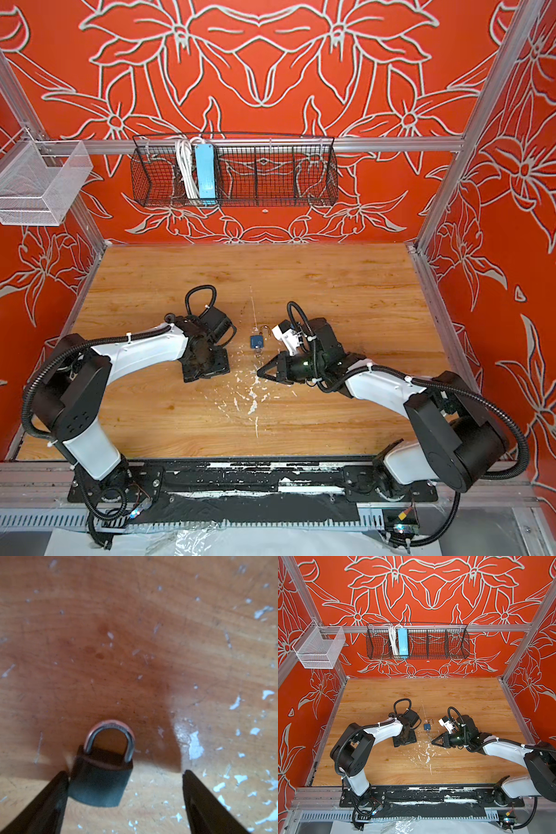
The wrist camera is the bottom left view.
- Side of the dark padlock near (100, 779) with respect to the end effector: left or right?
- left
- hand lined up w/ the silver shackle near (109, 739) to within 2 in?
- yep
